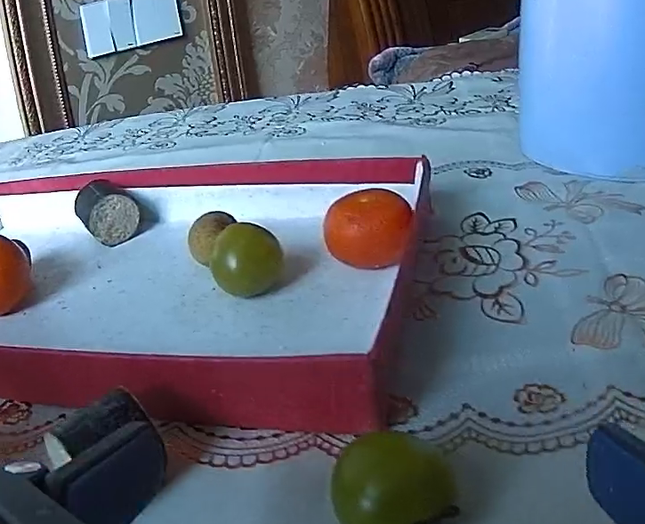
What's farther from the viewpoint: the spot at pixel column 218, row 56 or the green tomato near column 393, row 501? Use a full sentence.
From the camera's viewpoint, the farther of the spot at pixel column 218, row 56 and the green tomato near column 393, row 501 is the spot at pixel column 218, row 56.
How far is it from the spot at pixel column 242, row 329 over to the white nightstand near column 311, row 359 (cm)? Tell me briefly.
I don't see any white nightstand in this image.
